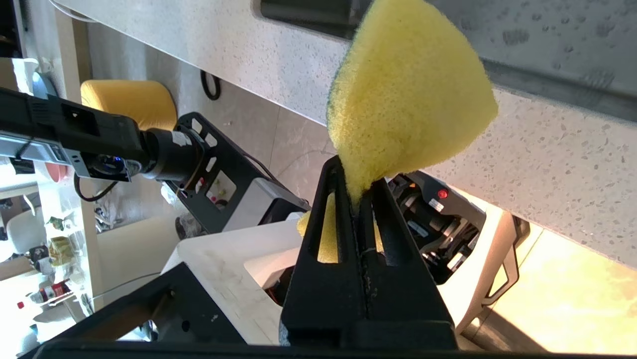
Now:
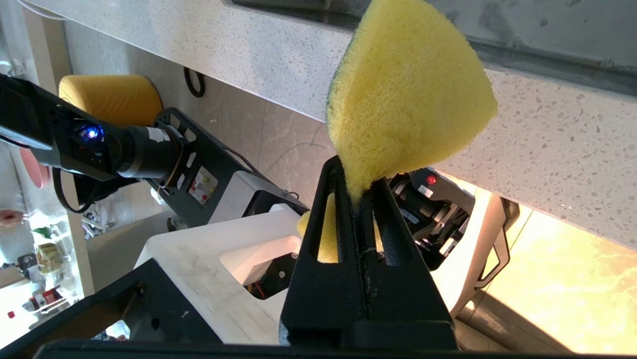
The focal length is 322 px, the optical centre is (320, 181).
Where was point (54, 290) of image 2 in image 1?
[63, 283]
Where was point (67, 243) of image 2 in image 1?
[79, 237]
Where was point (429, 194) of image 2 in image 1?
[439, 208]
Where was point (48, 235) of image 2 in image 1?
[61, 228]
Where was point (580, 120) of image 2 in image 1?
[604, 149]
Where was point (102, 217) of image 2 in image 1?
[111, 213]
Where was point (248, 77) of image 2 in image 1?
[274, 87]
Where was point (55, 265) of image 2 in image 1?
[66, 258]
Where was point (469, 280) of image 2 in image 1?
[476, 296]
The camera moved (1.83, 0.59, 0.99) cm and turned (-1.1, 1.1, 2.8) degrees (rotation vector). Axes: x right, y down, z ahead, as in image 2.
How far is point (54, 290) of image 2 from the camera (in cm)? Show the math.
Match in image 1: (63, 283)
Lens distortion: small
Corrected for the turn = (63, 283) rotated by (1.1, -1.1, -2.8) degrees = (60, 290)
Disparity in x = 60 - 54 = 6 px, too small to triangulate
Estimated depth ~ 146.1 cm
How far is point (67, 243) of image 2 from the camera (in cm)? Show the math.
Match in image 1: (79, 237)
Lens distortion: small
Corrected for the turn = (79, 237) rotated by (1.1, -1.1, -2.8) degrees = (73, 243)
Disparity in x = 73 - 67 = 6 px, too small to triangulate
Estimated depth ~ 127.8 cm
